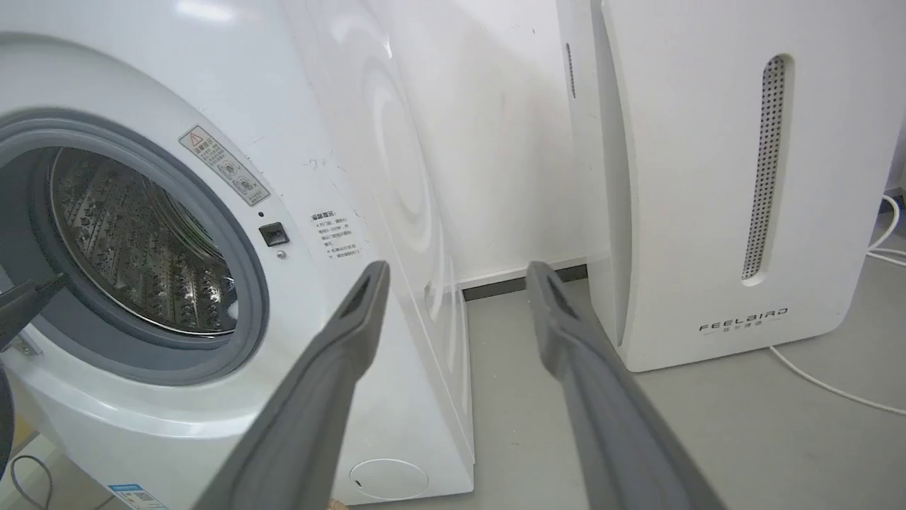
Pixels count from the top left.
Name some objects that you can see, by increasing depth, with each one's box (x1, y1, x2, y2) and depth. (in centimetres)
1. white washing machine: [0, 0, 474, 509], 31.6 cm
2. white air purifier: [558, 0, 906, 371], 42.1 cm

